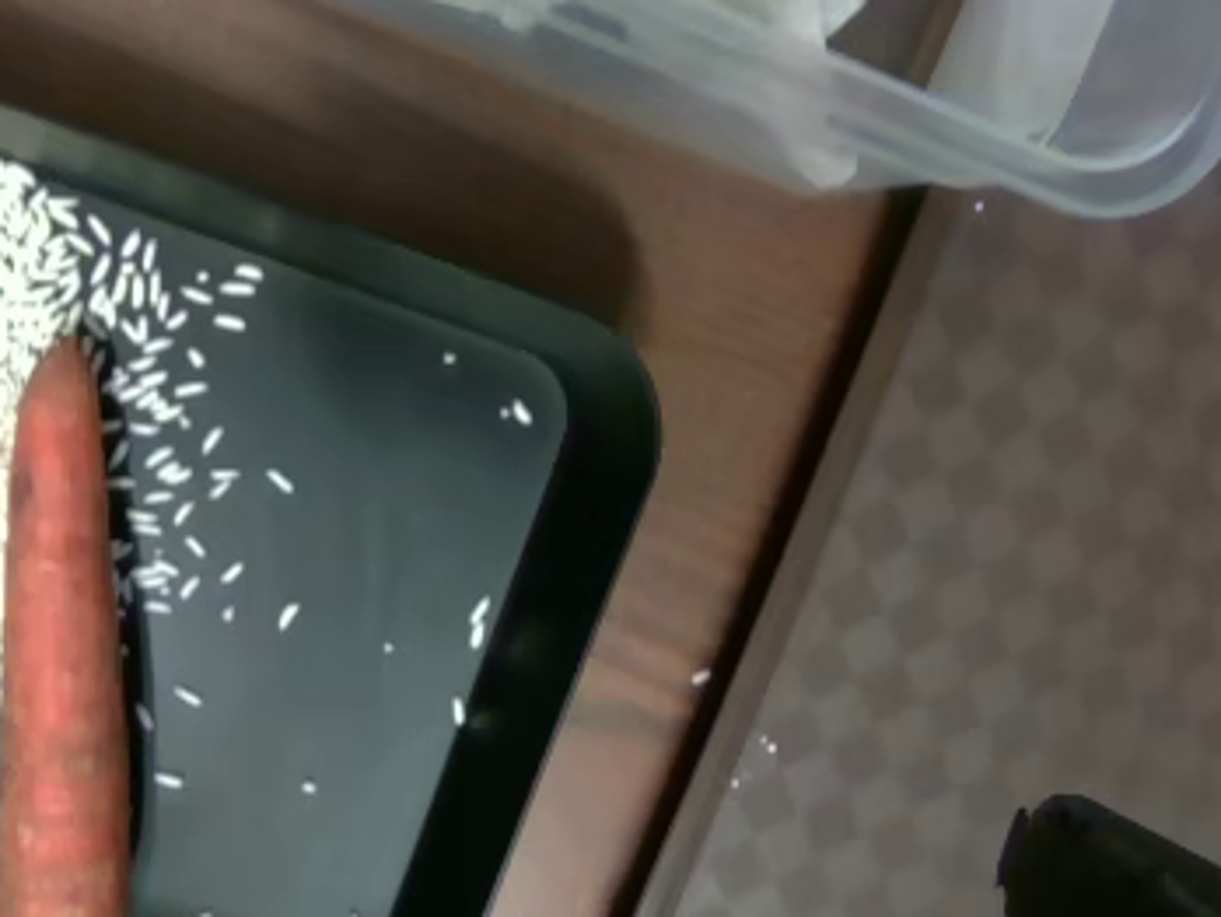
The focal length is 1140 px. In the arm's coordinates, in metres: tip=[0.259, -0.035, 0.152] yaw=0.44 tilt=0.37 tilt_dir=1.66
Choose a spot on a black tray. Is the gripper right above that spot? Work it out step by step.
Black tray: pixel (453, 502)
Where the gripper would land: (373, 539)
Offset right in the picture ≈ 0.017 m
Offset up in the picture ≈ 0.008 m
Picture right, in the arm's axes = (cos(yaw), sin(yaw)) = (cos(0.44), sin(0.44)) = (0.905, 0.426)
Picture up, in the arm's axes = (-sin(yaw), cos(yaw)) = (-0.426, 0.905)
Move = offset right × picture right + offset up × picture up = 0.017 × (0.905, 0.426) + 0.008 × (-0.426, 0.905) = (0.012, 0.014) m
Goal = tip + move = (0.259, -0.035) + (0.012, 0.014) = (0.271, -0.021) m
Length of the move = √(0.012² + 0.014²) = 0.018 m
Lined up (within 0.02 m)? 0.018 < 0.02, so yes
